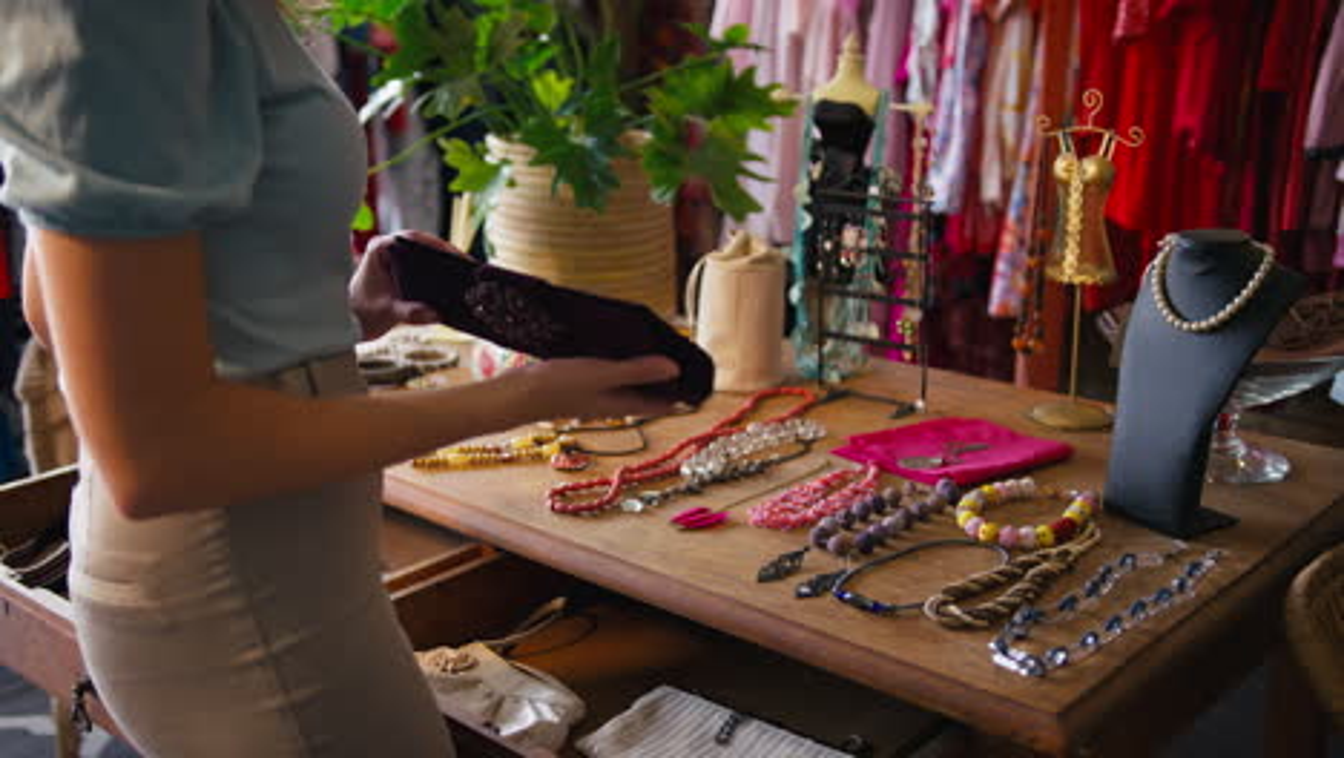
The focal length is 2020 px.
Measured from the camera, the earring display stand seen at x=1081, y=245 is 2.00 m away.
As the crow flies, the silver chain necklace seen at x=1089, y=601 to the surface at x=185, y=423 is 0.76 m.
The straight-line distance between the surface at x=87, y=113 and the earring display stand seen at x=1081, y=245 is 1.11 m.
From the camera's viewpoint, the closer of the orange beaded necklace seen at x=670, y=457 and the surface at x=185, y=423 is the surface at x=185, y=423.
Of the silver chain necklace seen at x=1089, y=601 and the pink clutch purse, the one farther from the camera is the pink clutch purse.
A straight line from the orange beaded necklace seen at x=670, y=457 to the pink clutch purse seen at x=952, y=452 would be 0.27 m long.
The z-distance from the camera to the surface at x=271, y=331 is 1.30 m.
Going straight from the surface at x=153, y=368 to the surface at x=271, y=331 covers 0.12 m.
